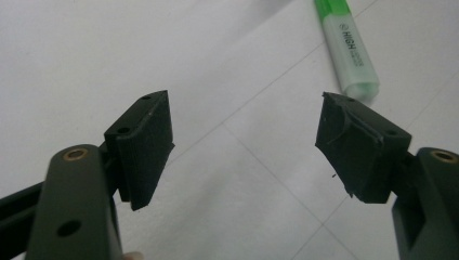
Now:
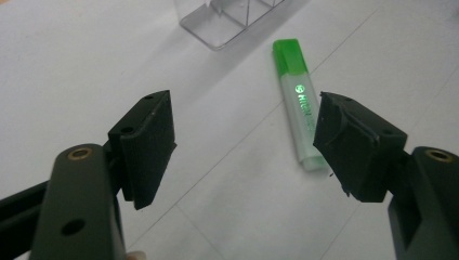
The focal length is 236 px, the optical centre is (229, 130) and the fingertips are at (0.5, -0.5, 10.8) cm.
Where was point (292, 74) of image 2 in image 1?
[336, 14]
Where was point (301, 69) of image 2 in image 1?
[344, 10]
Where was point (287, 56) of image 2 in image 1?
out of view
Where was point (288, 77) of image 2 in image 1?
[331, 18]
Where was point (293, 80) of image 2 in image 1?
[337, 21]
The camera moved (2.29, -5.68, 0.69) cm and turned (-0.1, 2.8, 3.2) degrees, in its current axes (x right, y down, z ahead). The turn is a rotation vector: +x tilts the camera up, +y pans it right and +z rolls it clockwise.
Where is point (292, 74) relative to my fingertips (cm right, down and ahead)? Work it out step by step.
Match in image 1: (336, 14)
Lens distortion: small
Corrected for the turn = (336, 14) rotated by (0.1, -2.8, -3.2) degrees = (316, 10)
Disparity in y = 10 − 74 = -64 px
Pixels from centre = 10 − 130 = -120 px
Depth = (focal length × move down − pixels from centre × move ahead) ÷ disparity = (236 × (-5.68) − (-120) × 0.69) ÷ (-64) = (-1340.48 − (-82.8)) ÷ (-64) = -1257.68 ÷ (-64) = 19.7 cm
Right of the camera = (x − centre x) × depth ÷ focal length = (292 − 229) × 19.7 ÷ 236 = 5.3 cm
Down from the camera = (y − centre y) × depth ÷ focal length = (74 − 130) × 19.7 ÷ 236 = -4.7 cm
Offset = (right, down, depth) − fingertips = (5.3, -4.7, 19.7) − (0.5, -0.5, 10.8) = (4.8, -4.2, 8.9) cm
Between the fingers? no
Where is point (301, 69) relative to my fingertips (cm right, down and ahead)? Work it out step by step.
Match in image 1: (344, 10)
Lens distortion: small
Corrected for the turn = (344, 10) rotated by (0.1, -2.8, -3.2) degrees = (323, 6)
Disparity in y = 6 − 69 = -63 px
Pixels from centre = 6 − 130 = -124 px
Depth = (focal length × move down − pixels from centre × move ahead) ÷ disparity = (236 × (-5.68) − (-124) × 0.69) ÷ (-63) = (-1340.48 − (-85.56)) ÷ (-63) = -1254.92 ÷ (-63) = 19.9 cm
Right of the camera = (x − centre x) × depth ÷ focal length = (301 − 229) × 19.9 ÷ 236 = 6.1 cm
Down from the camera = (y − centre y) × depth ÷ focal length = (69 − 130) × 19.9 ÷ 236 = -5.1 cm
Offset = (right, down, depth) − fingertips = (6.1, -5.1, 19.9) − (0.5, -0.5, 10.8) = (5.6, -4.6, 9.1) cm
Between the fingers? no
